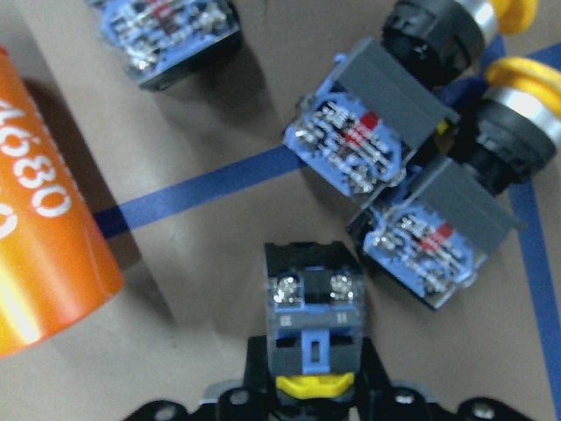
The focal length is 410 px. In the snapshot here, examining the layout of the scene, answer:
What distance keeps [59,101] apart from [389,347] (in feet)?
0.501

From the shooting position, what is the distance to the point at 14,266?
10.3cm

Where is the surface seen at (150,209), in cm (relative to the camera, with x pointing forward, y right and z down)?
(14.5, -4.8, 0.0)

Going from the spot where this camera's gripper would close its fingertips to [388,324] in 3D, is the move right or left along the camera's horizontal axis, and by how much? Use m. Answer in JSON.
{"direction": "right", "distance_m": 0.030}

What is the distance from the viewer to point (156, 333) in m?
0.155

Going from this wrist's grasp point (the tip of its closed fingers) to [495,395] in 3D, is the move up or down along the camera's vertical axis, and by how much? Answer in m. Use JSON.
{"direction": "down", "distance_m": 0.021}

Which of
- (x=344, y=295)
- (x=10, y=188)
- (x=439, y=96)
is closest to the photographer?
(x=10, y=188)

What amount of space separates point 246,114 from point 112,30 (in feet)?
0.162

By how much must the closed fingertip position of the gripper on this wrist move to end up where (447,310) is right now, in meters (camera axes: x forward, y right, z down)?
(0.003, 0.054, -0.018)

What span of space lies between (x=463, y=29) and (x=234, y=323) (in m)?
0.124

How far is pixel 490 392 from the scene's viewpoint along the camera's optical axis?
17.3 cm

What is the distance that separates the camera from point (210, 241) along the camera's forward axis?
0.490ft

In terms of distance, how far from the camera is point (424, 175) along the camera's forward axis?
125 millimetres

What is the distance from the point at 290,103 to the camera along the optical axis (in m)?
0.141

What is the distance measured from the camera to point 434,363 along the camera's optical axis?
0.168 m

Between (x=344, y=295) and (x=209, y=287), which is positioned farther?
(x=209, y=287)

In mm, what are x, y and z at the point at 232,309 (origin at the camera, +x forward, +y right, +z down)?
(156, -20, 38)

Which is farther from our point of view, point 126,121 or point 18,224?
point 126,121

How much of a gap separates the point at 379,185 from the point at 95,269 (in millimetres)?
87

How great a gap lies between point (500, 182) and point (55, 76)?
147mm

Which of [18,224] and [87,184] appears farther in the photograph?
[87,184]

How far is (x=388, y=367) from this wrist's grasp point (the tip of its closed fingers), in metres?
0.032

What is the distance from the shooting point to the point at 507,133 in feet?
0.395

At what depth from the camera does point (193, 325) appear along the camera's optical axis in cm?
15.6

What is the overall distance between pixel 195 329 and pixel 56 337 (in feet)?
0.169

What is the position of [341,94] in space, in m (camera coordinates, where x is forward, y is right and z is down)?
(0.115, 0.016, -0.033)

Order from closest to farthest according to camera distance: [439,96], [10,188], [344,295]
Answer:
[10,188], [344,295], [439,96]
